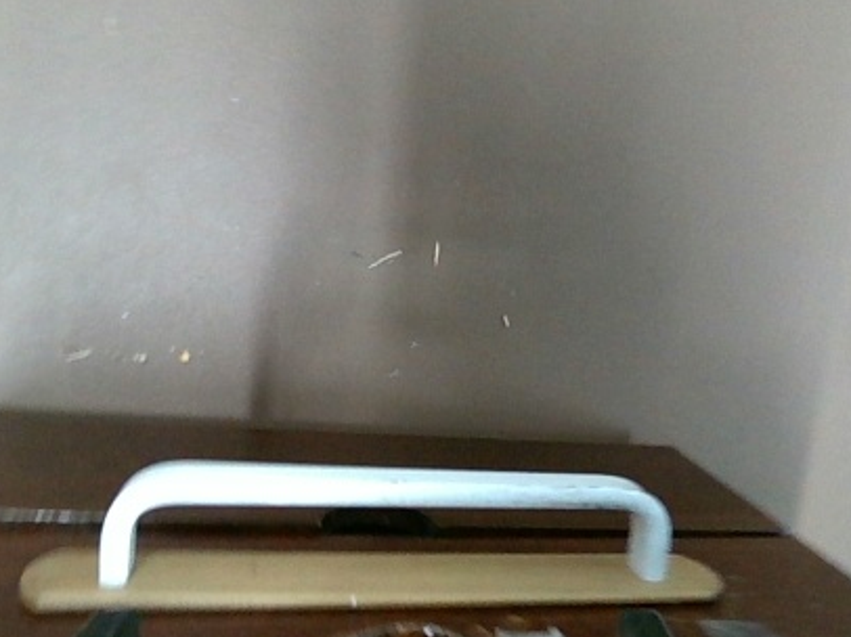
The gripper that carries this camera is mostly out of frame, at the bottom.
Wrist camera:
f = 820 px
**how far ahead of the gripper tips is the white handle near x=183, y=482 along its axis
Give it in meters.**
Approximately 0.055 m.

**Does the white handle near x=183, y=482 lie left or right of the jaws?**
Easy: left.

